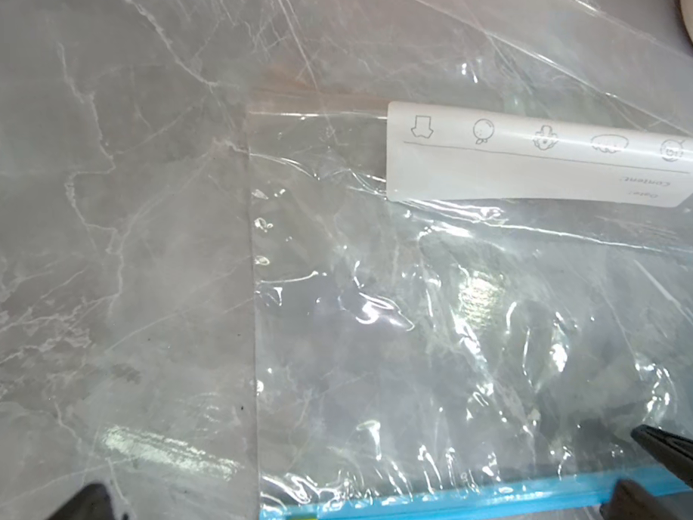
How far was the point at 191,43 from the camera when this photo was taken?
0.25m

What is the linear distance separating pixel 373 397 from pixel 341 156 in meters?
0.11

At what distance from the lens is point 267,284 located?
0.797 feet

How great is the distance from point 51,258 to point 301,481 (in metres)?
0.15

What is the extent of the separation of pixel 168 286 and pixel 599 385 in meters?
0.21

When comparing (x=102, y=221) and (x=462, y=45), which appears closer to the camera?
(x=102, y=221)

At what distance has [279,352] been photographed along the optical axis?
241 mm

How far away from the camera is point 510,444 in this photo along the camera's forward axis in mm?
246

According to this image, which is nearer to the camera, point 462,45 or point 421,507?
point 421,507

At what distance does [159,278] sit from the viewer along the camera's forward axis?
23.9 centimetres

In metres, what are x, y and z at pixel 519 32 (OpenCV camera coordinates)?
(0.094, -0.117, 0.265)

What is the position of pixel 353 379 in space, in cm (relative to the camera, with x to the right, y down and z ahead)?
(0.3, 5.2, 24.2)

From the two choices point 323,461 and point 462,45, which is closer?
point 323,461

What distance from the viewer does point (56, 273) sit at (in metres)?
0.24

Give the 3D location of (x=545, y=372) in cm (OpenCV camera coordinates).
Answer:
(9.8, 5.1, 25.0)

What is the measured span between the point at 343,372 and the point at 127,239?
0.381 feet

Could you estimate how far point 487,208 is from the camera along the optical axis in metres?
0.25

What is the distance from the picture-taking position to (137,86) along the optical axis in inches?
9.68

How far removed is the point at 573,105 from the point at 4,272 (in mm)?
289

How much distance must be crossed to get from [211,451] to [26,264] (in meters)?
0.12

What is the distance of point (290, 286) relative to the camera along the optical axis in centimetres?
24.4
